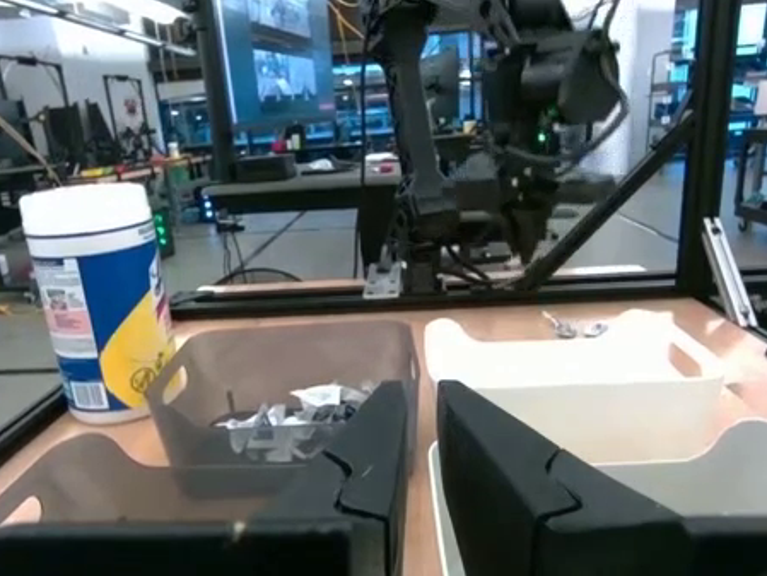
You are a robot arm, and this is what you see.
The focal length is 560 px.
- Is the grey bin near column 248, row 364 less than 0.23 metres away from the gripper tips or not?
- No
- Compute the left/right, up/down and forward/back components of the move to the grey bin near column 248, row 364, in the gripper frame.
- Left 0.114 metres, down 0.162 metres, forward 0.343 metres
